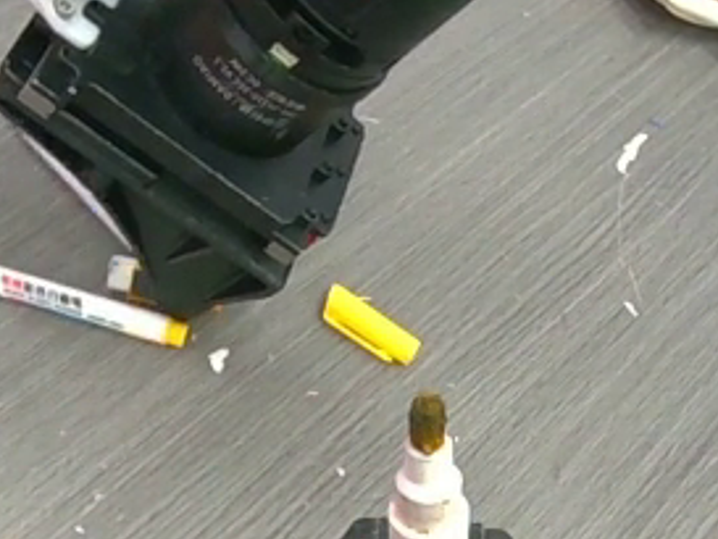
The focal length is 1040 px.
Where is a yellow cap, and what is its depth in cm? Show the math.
Location: (348, 311)
Opposite edges: (327, 299), (412, 356)
Size in the image = √((412 − 327)² + (356 − 299)²) = 102 px
True size ≈ 4.0 cm
Depth = focal length × true size ÷ size in the image = 1040 × 4.0 ÷ 102 = 40.8 cm
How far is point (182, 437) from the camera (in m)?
0.374
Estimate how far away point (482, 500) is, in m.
0.399
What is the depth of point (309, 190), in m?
0.312
